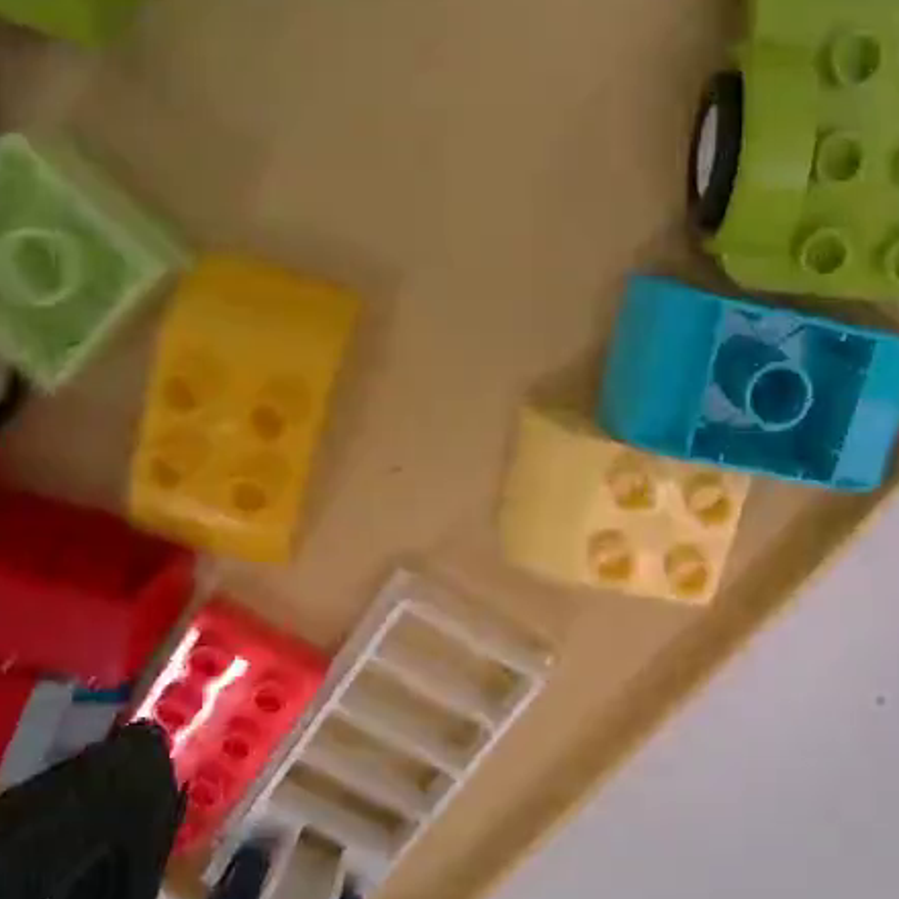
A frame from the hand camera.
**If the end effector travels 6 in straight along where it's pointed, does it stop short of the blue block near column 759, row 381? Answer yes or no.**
no

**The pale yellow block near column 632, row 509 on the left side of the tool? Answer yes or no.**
no

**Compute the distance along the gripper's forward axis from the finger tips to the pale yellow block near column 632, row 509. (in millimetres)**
72 mm in the pointing direction.

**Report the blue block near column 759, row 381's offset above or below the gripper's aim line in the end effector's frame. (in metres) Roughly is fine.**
Shift 0.02 m up.

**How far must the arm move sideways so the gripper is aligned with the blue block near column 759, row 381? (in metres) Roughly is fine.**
Around 0.04 m to the right.

